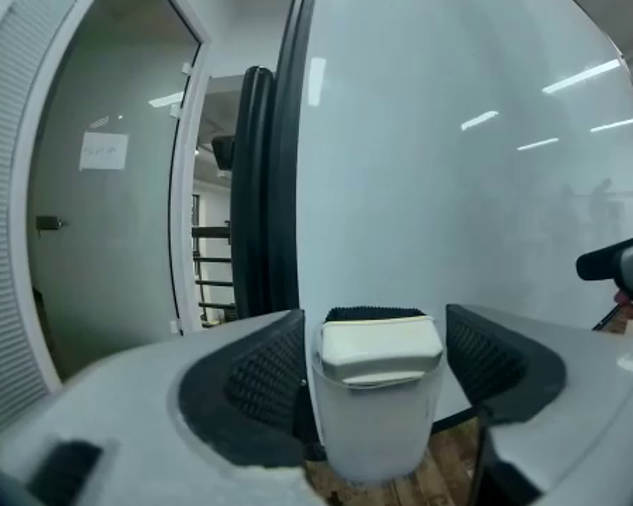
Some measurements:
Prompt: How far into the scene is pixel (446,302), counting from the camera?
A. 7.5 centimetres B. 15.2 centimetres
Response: B

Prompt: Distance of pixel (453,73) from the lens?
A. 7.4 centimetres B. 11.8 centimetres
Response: B

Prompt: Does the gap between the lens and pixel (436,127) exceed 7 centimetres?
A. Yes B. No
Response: A

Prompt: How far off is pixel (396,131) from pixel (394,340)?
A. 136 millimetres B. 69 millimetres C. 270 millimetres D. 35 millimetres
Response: A

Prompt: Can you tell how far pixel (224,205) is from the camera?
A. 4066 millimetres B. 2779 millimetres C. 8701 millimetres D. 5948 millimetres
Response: A

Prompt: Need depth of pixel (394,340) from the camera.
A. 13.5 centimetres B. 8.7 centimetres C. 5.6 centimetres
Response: B

